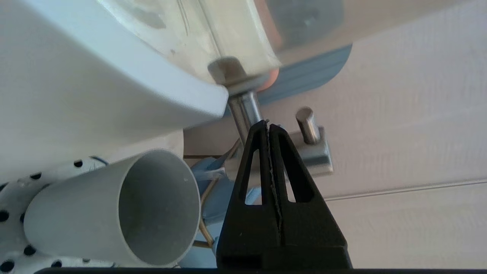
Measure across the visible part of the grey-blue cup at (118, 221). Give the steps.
Actual size ≈ 12.9 cm
Edges: (37, 249), (198, 195)
Apparent size = √((198 - 37)² + (249 - 195)²) = 170 px
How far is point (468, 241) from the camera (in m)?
0.992
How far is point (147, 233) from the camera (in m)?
0.198
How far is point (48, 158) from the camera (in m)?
0.131
